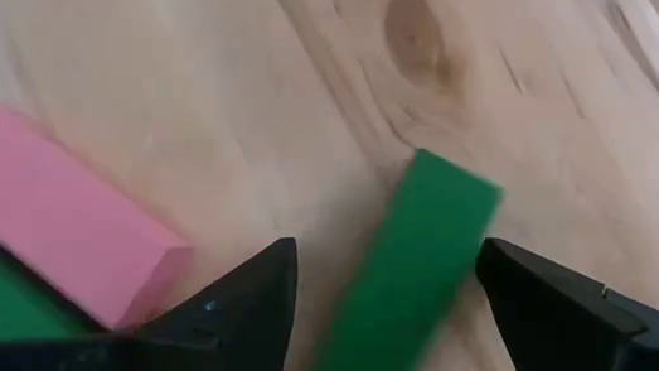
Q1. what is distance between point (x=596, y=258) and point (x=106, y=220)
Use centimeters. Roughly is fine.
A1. 13 centimeters

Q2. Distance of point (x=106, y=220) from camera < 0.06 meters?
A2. no

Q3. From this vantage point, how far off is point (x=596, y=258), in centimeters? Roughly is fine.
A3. 10 centimeters

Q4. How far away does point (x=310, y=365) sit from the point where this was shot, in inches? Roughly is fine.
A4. 4 inches

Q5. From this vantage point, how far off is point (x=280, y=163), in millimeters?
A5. 119 millimeters

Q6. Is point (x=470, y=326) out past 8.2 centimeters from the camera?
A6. yes

